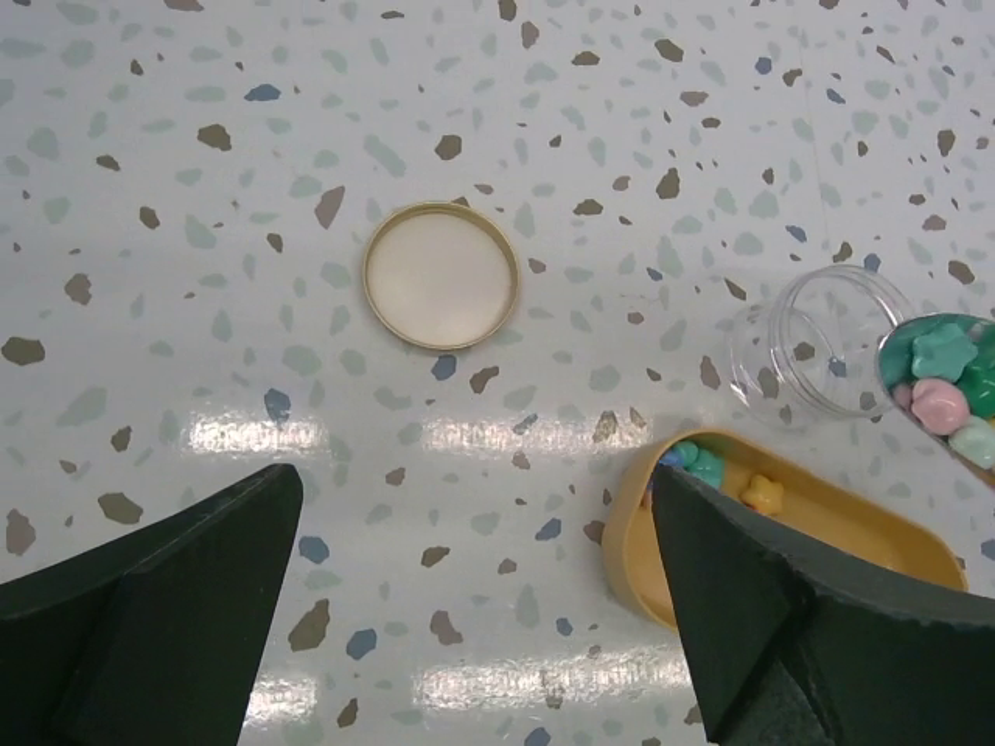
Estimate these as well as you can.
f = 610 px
1. the depth at the round jar lid? Use a full sentence.
The distance from the camera to the round jar lid comes out to 34.0 centimeters.
2. Tell me how far into the scene the orange tray sits, measured from the camera. Use a full sentence.
The camera is separated from the orange tray by 34.9 centimeters.
3. For a two-finger grasp, how wide is the round jar lid? Use a full sentence.
Side to side, the width of the round jar lid is about 8.7 centimeters.
